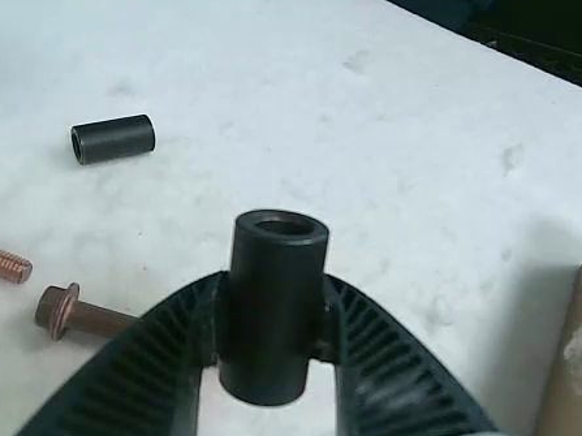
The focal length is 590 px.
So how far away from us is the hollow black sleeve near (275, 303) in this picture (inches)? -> Around 4.8 in.
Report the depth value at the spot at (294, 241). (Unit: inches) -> Around 4.7 in.
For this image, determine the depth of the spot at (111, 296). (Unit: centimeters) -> Around 22.6 cm.
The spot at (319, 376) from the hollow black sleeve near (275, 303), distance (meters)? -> Around 0.109 m.
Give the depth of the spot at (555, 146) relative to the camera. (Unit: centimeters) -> Around 35.0 cm.
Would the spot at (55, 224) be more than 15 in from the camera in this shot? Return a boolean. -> False
